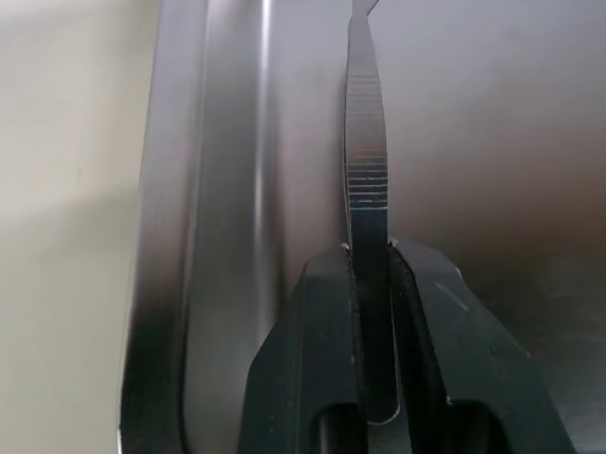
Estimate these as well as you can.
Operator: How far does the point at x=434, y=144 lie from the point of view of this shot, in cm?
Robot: Roughly 13.9 centimetres
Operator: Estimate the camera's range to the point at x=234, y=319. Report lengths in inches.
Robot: Roughly 4.4 inches
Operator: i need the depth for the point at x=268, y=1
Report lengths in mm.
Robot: Roughly 151 millimetres
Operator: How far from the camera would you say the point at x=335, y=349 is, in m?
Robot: Roughly 0.064 metres
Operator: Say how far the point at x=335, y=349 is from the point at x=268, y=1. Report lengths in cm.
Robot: Roughly 12.5 centimetres
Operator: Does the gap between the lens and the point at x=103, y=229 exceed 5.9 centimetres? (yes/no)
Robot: Yes
